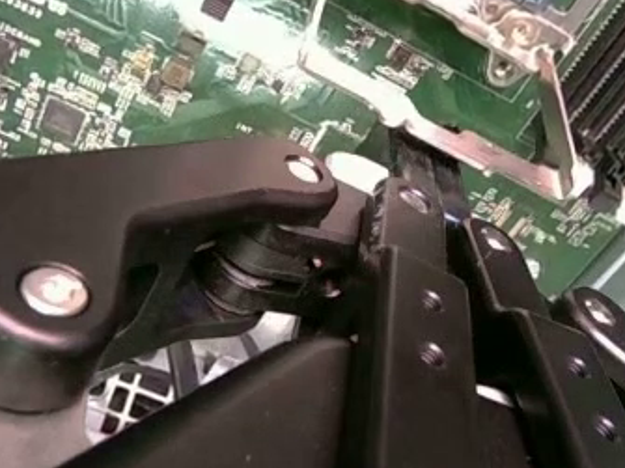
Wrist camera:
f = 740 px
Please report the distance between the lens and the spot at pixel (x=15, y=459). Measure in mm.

66 millimeters

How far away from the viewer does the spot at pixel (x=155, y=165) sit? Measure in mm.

97 millimeters

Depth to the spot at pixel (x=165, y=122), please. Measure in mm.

212 millimeters

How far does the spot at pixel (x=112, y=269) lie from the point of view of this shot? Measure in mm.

77 millimeters

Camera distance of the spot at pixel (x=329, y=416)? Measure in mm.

78 millimeters

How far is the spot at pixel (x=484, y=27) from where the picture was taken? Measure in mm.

183 millimeters

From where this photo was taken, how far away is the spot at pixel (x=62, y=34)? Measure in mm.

198 millimeters

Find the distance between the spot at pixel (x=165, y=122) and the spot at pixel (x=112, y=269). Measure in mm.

142 millimeters

